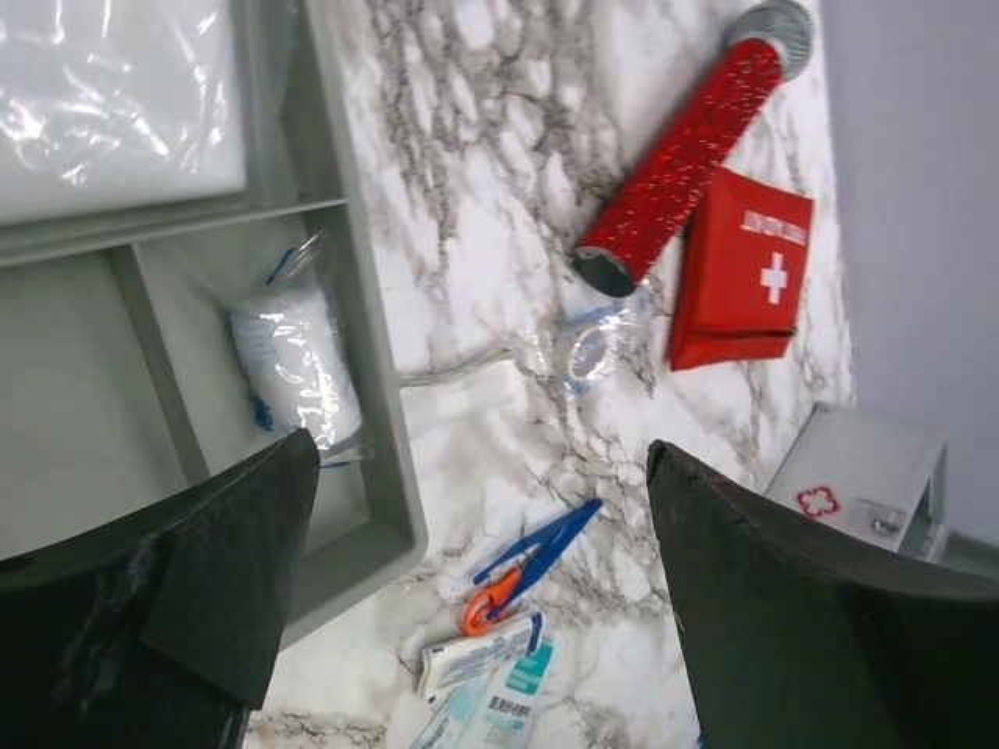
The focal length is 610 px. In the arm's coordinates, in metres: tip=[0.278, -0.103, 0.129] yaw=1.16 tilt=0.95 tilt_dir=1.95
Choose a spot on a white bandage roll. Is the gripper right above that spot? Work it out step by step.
White bandage roll: at (286, 334)
Going straight down, the gripper lands at: (311, 392)
Offset right in the image ≈ -0.006 m
Offset up in the image ≈ 0.020 m
Image right, in the arm's axes = (cos(yaw), sin(yaw)) = (cos(1.16), sin(1.16)) = (0.399, 0.917)
Image up, in the arm's axes = (-sin(yaw), cos(yaw)) = (-0.917, 0.399)
Move = offset right × image right + offset up × image up = -0.006 × (0.399, 0.917) + 0.020 × (-0.917, 0.399) = (-0.021, 0.002) m
Target = tip + move = (0.278, -0.103) + (-0.021, 0.002) = (0.257, -0.101) m
Distance to move = √((-0.021)² + 0.002²) = 0.021 m
Lined up (within 0.02 m)? 0.021 ≥ 0.02, so no
